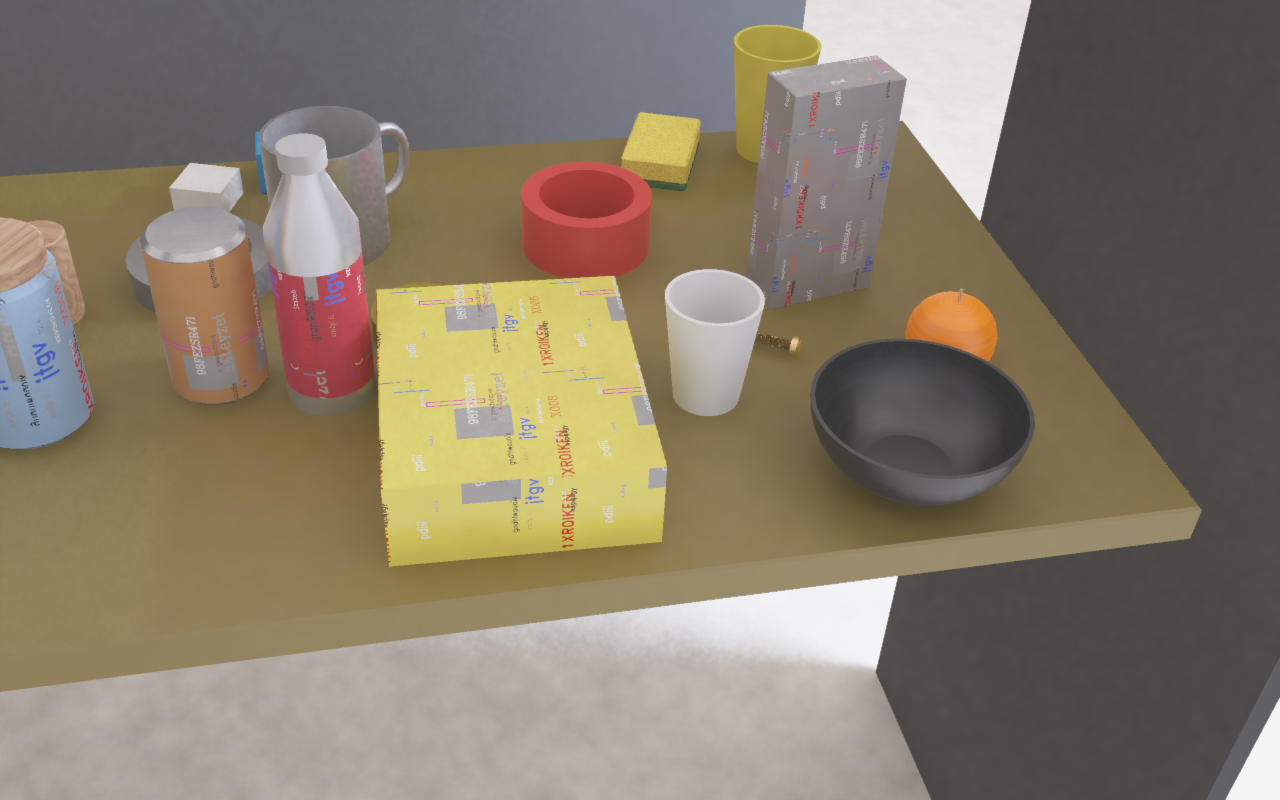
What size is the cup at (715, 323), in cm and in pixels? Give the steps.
Real span ≈ 10.1 cm
Edge pixels: (715, 269), (715, 415)
Span in pixels = 415 - 269 = 146 px
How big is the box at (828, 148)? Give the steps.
Real span ≈ 18.4 cm
Edge pixels: (813, 299), (838, 61)
Span in pixels = √((838 - 813)² + (299 - 61)²) = 239 px
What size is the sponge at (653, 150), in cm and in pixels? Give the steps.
Real span ≈ 6.2 cm
Edge pixels: (625, 147), (695, 155)
Span in pixels = √((695 - 625)² + (155 - 147)²) = 70 px
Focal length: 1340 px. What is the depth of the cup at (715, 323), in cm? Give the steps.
Distance = focal length · real span / span in pixels = 1340 · 10.1 / 146 = 92.7 cm
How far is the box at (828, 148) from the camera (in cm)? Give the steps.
Distance = focal length · real span / span in pixels = 1340 · 18.4 / 239 = 103.2 cm
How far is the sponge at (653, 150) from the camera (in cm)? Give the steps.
Distance = focal length · real span / span in pixels = 1340 · 6.2 / 70 = 118.7 cm
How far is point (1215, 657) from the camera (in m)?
1.068
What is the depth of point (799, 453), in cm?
90.2
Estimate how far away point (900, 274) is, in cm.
108.0
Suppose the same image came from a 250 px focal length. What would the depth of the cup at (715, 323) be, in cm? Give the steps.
Distance = focal length · real span / span in pixels = 250 · 10.1 / 146 = 17.3 cm
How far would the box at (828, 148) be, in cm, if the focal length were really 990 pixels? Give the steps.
Distance = focal length · real span / span in pixels = 990 · 18.4 / 239 = 76.2 cm
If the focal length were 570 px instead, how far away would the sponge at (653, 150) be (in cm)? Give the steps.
Distance = focal length · real span / span in pixels = 570 · 6.2 / 70 = 50.5 cm
